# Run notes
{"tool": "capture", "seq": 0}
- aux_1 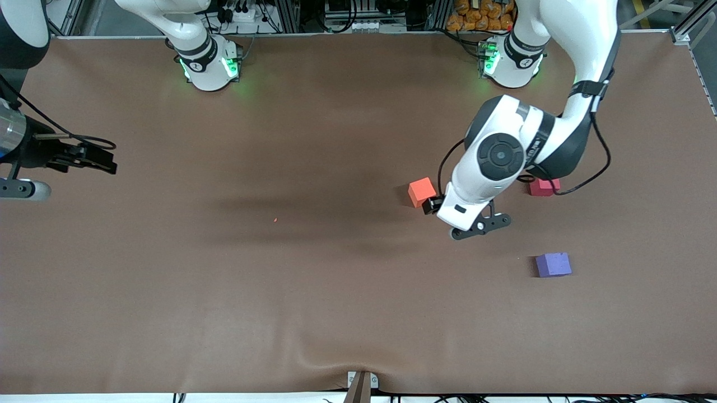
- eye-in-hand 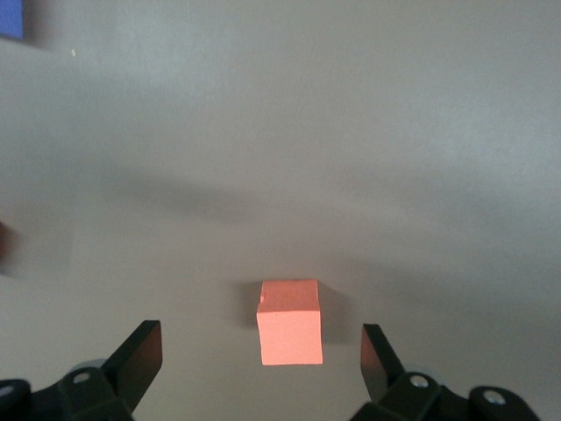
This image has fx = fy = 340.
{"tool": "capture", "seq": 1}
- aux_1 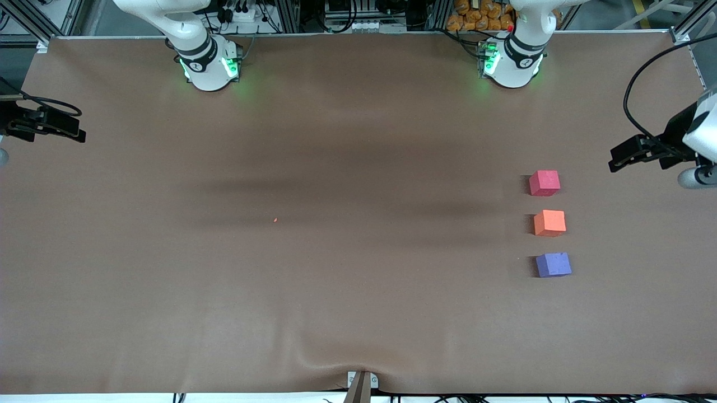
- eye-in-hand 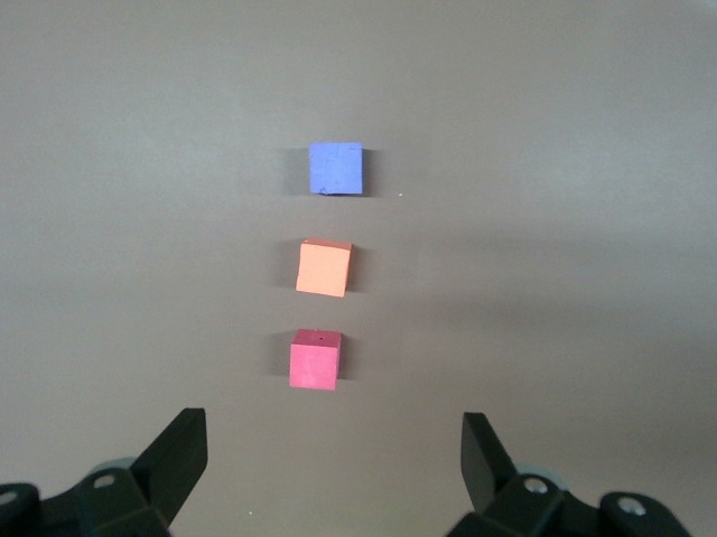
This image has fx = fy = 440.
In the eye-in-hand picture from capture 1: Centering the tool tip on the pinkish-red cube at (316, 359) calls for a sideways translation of 4.9 centimeters to the left.
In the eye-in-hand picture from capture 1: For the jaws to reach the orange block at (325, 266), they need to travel 3.5 centimeters to the left, 3.8 centimeters up and 37.0 centimeters forward.
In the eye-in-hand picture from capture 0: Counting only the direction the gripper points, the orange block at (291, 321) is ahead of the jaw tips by 14.7 centimeters.
